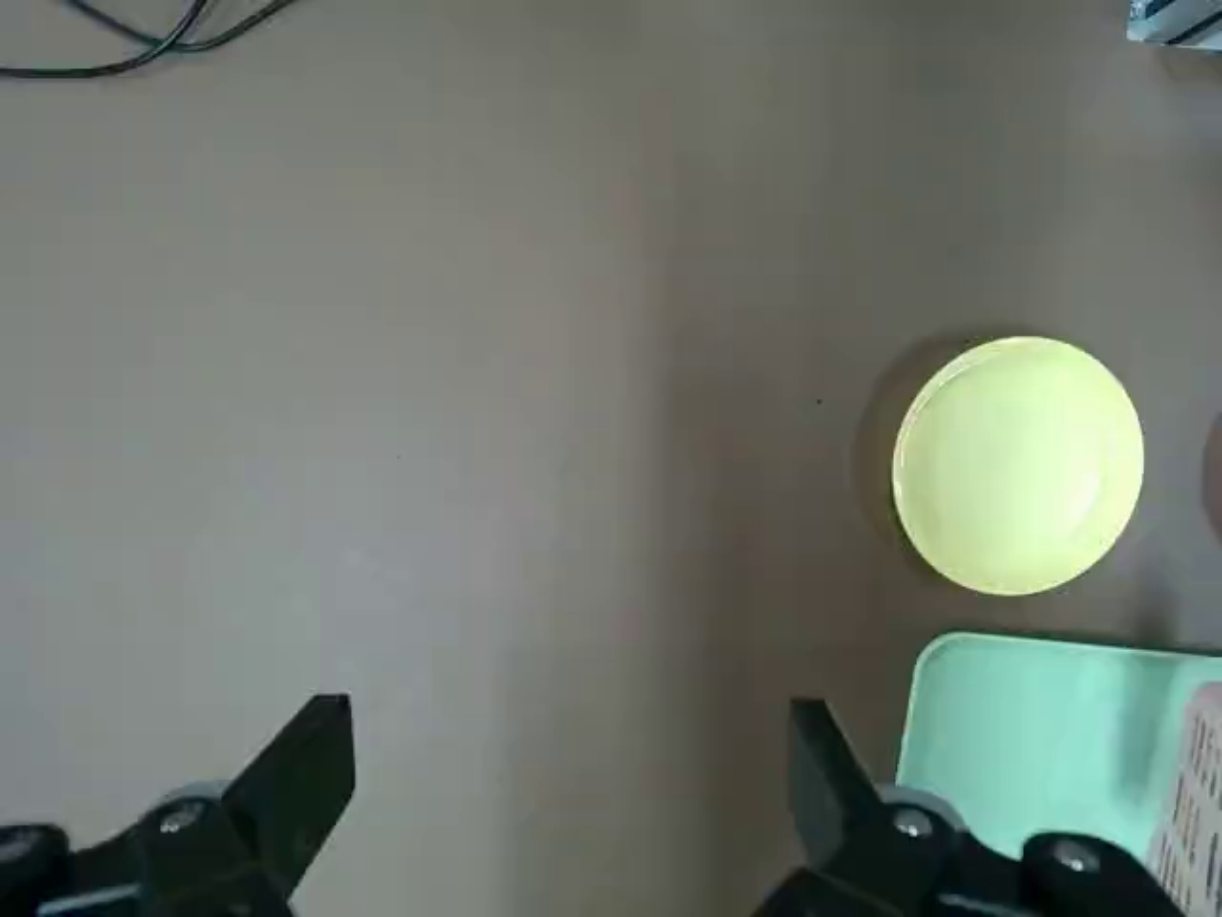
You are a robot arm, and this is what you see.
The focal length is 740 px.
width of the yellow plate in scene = 18.5 cm
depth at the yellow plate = 53.8 cm
